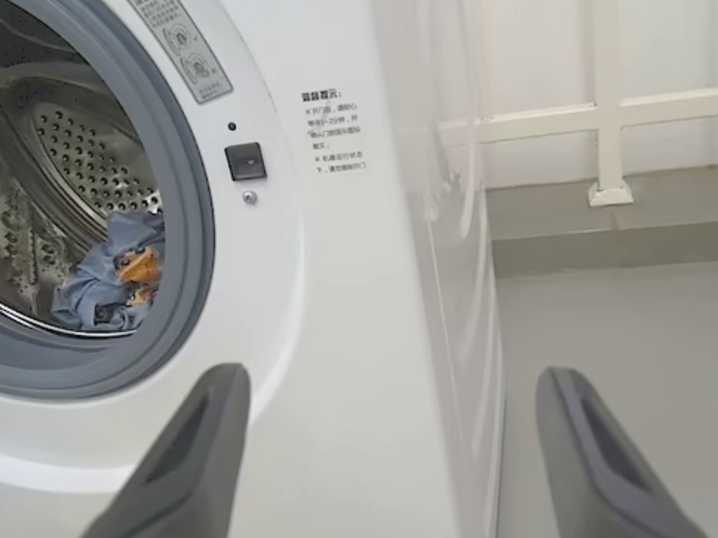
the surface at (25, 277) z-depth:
648 mm
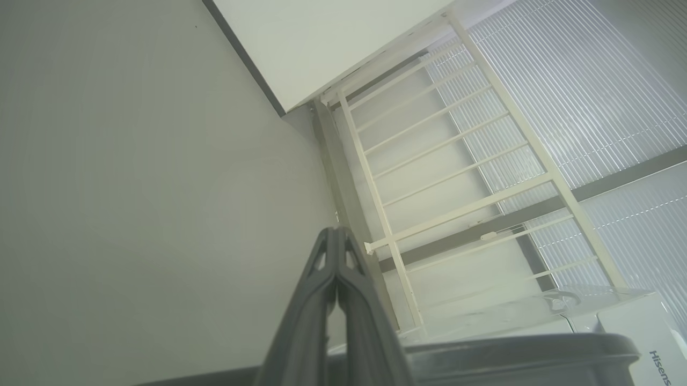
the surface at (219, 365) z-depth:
531 mm
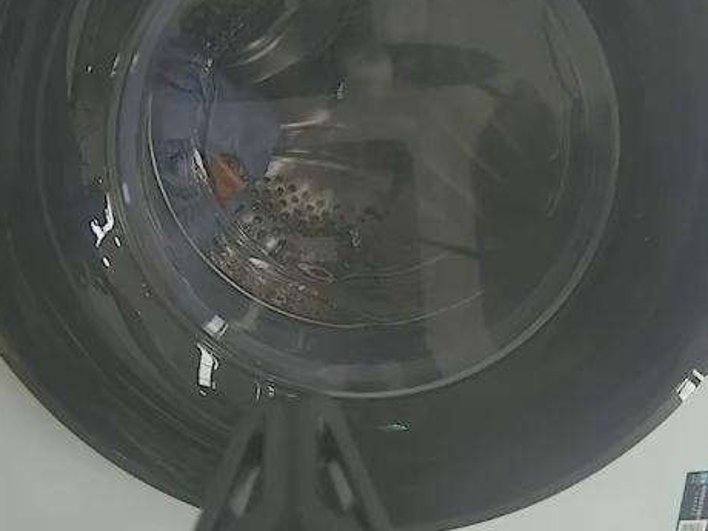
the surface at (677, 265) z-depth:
401 mm
